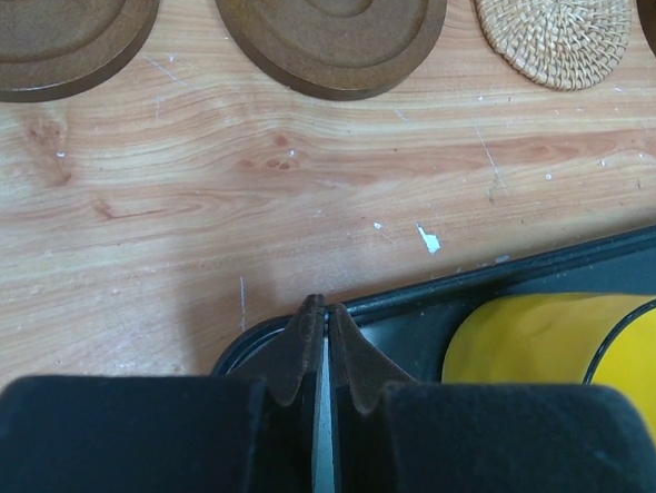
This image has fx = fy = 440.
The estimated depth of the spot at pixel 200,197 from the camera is 18.2 cm.
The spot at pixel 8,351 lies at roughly 15.8 cm from the camera.
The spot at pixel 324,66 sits 18.9 cm from the camera.
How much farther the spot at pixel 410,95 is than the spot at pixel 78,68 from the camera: 5.0 cm.
